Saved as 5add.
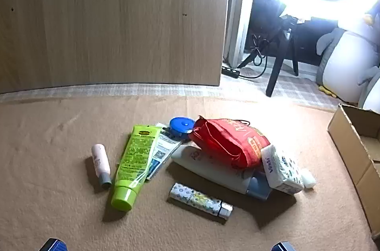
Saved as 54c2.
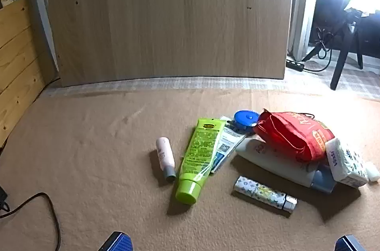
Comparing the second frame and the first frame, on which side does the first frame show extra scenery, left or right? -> Right
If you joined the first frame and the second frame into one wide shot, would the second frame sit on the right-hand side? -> No
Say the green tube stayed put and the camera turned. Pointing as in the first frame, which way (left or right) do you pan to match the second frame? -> Left
